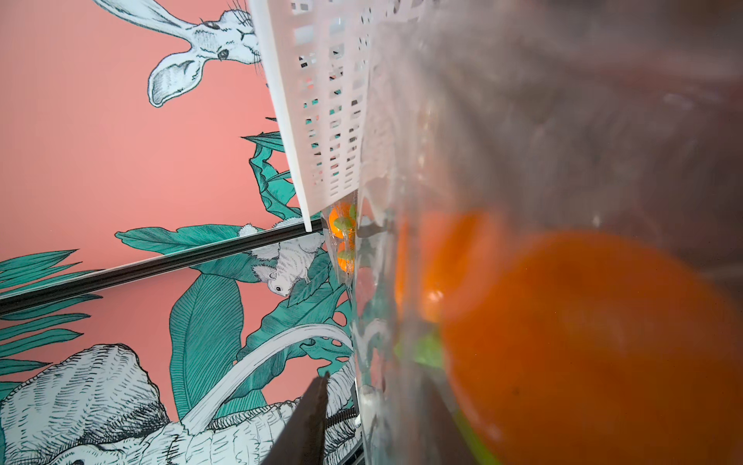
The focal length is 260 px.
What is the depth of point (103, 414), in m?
0.63
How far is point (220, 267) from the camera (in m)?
0.79
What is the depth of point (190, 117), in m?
0.43
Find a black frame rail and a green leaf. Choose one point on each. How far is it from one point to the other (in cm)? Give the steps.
Black frame rail: pixel (114, 276), depth ≈ 73.2 cm
Green leaf: pixel (207, 310), depth ≈ 73.7 cm
Offset in the image plane ≈ 27.5 cm
Depth offset = 73.7 − 73.2 = 0.5 cm
Distance = √(offset in the image plane² + depth offset²) = √(27.5² + 0.5²) = 27.5 cm
